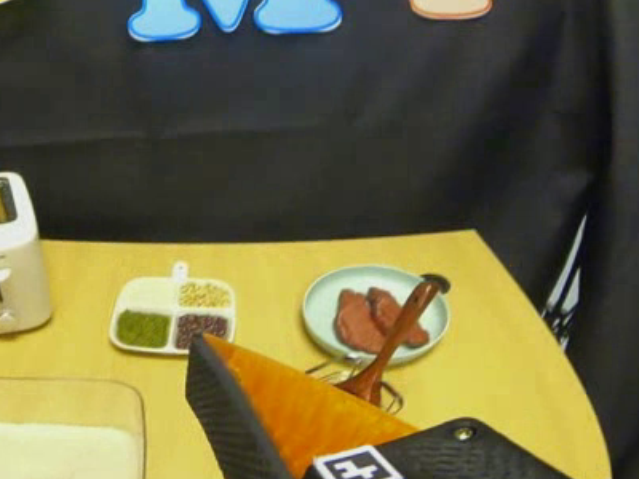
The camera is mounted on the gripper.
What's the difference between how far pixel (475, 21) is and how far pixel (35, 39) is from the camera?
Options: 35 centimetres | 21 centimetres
21 centimetres

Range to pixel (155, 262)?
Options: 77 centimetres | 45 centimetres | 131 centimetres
77 centimetres

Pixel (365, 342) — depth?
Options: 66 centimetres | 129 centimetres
66 centimetres

